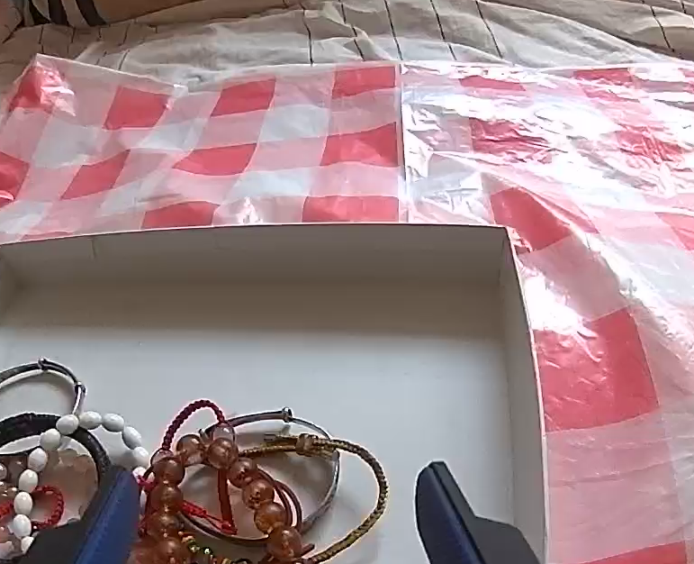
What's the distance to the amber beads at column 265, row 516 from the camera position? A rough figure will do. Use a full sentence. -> The camera sees the amber beads at column 265, row 516 at a depth of 179 mm.
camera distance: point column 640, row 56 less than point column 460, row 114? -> No
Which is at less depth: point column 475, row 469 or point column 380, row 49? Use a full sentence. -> Of point column 475, row 469 and point column 380, row 49, nearest the camera position is point column 475, row 469.
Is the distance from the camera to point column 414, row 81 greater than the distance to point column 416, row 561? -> Yes
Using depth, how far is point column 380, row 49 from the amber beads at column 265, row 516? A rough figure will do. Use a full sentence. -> The 3D distance between point column 380, row 49 and the amber beads at column 265, row 516 comes to 509 mm.
